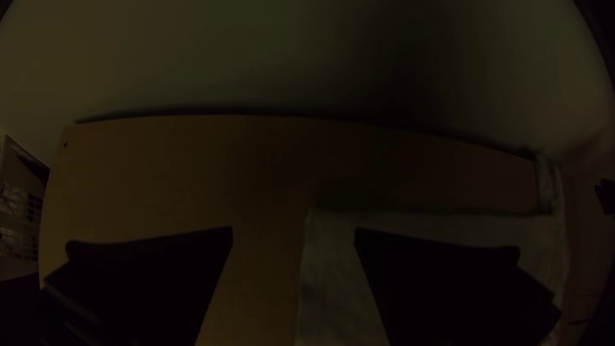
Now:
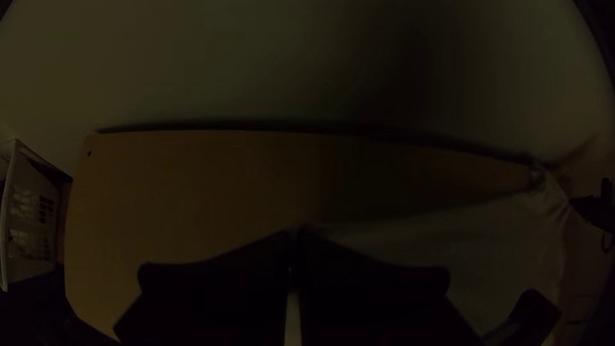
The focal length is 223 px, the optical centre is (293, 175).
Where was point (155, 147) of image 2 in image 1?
[126, 135]
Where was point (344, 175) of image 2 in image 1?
[330, 163]
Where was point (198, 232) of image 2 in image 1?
[162, 228]
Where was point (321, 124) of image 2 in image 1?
[304, 108]
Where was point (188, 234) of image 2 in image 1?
[152, 229]
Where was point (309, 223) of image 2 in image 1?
[288, 219]
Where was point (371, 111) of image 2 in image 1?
[362, 92]
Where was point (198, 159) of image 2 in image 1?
[167, 146]
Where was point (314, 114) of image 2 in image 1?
[297, 96]
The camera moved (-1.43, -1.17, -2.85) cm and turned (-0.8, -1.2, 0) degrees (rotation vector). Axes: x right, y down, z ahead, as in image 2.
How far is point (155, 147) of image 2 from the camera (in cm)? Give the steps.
Same point in image 1: (126, 135)
Lens distortion: too large to triangulate
Depth by eye ≈ 19.8 cm
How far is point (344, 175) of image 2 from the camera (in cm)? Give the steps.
Same point in image 1: (330, 163)
Lens distortion: small
Corrected for the turn = (330, 163) rotated by (0.8, 1.2, 0) degrees = (335, 160)
Shift in y = 160 - 175 = -15 px
Pixels from centre = 160 - 175 = -15 px
Depth = (focal length · move down - pixels from centre · move ahead) / shift = (223 · (-1.17) - (-15) · (-2.85)) / (-15) = (-260.91 - 42.75) / (-15) = -303.66 / (-15) = 20.2 cm
